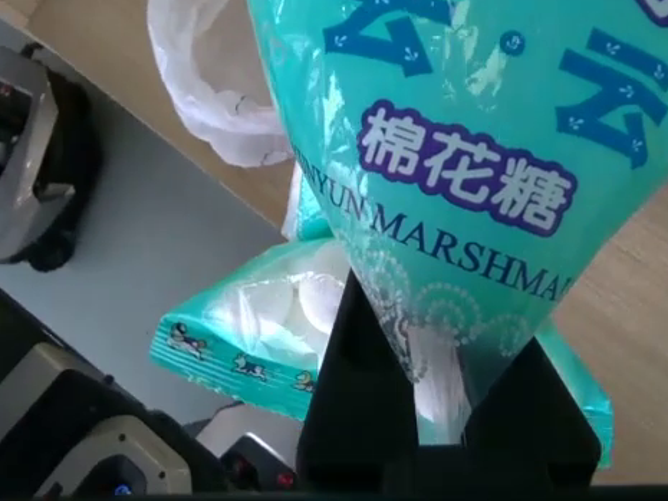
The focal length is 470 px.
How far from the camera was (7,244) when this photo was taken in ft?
4.809

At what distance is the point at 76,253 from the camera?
5.292 feet

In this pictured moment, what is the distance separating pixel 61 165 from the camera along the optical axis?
1.518 m

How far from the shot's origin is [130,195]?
1.567m

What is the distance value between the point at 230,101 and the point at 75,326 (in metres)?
1.354

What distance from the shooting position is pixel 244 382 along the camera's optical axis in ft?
0.406

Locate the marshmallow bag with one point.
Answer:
(490, 177)

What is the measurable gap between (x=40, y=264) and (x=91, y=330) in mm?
283

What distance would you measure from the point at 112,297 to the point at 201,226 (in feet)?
1.264

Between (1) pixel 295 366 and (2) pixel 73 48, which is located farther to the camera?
(2) pixel 73 48

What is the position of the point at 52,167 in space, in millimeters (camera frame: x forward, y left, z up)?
(1499, 860, 256)

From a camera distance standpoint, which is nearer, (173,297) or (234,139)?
(234,139)

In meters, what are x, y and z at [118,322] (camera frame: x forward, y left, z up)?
(1.510, 0.666, -0.224)

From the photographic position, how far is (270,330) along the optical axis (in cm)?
11.1

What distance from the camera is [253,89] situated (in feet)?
1.783

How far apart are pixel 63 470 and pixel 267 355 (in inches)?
17.99

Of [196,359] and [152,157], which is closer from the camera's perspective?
[196,359]

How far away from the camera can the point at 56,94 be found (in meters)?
1.503
